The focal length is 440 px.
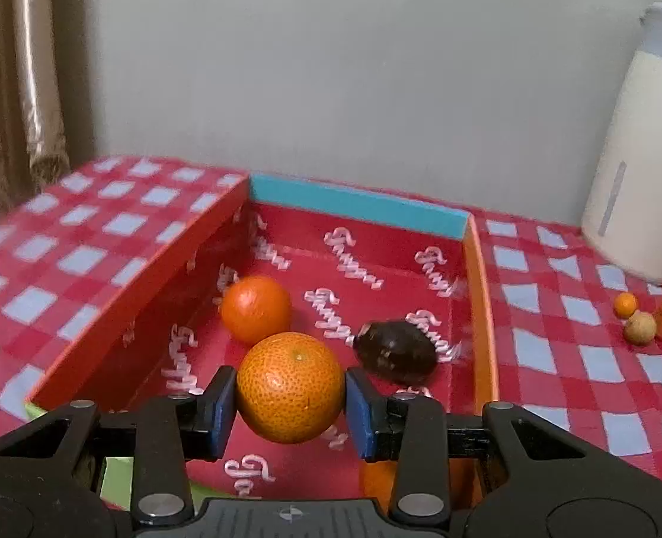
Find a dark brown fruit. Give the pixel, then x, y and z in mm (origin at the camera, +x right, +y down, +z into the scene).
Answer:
[396,352], at (33, 41, 216)

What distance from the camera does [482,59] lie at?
428 millimetres

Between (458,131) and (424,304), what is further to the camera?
(458,131)

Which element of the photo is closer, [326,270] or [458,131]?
[326,270]

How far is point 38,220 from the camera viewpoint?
0.35 metres

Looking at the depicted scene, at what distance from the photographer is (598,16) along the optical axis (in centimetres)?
36.8

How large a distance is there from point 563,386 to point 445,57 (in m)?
0.36

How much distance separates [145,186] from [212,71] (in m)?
0.17

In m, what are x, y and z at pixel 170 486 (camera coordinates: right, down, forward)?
(-0.026, 0.036, 0.064)

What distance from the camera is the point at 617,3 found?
1.156 feet

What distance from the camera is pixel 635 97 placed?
12.47 inches

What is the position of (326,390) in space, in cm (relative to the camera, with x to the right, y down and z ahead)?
(-0.1, 3.6, 12.9)

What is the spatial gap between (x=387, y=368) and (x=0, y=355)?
22.9 centimetres

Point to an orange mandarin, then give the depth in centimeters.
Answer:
(290, 386), 12.5 centimeters

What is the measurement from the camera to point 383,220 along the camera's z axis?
0.32 meters

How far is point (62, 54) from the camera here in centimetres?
49.9

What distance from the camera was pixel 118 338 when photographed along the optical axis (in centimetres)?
18.9

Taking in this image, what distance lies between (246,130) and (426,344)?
0.40 meters

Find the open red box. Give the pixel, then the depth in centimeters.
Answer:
(150, 288), 21.4 centimeters
